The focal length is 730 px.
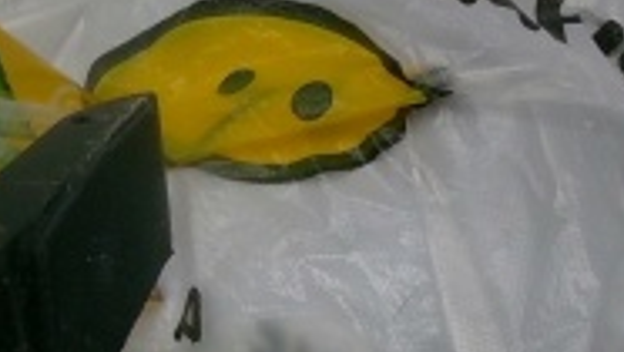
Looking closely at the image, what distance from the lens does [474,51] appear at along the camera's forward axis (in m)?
0.19

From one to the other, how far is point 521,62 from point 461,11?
2.1cm

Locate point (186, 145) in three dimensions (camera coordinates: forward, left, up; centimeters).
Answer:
(21.1, 3.4, 0.9)

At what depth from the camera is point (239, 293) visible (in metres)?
0.19

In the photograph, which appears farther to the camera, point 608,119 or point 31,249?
point 608,119

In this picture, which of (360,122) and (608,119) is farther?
(360,122)

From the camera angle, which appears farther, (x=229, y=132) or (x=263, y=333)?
(x=229, y=132)

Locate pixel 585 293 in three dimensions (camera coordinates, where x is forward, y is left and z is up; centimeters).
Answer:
(16.2, -6.2, -2.7)

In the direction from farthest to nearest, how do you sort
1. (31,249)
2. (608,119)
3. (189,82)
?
(189,82), (608,119), (31,249)

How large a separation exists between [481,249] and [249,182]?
6.5 cm

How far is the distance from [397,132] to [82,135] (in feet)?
0.37

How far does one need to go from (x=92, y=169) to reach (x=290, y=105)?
122 millimetres

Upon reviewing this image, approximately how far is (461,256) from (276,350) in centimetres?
5.0

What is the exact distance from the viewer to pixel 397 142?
19.1cm

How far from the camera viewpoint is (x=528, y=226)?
17.1 cm

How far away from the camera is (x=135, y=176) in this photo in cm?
9.4

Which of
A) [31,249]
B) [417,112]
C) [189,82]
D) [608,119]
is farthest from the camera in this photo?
[189,82]

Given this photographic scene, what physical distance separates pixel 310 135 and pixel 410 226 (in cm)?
3.8

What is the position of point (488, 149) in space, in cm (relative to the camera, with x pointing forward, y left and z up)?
(18.1, -4.5, 0.7)

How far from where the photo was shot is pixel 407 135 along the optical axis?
19.0 centimetres

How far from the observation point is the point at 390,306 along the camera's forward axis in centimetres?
17.7

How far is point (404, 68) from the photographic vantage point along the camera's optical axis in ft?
0.63

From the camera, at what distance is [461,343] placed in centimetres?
16.9
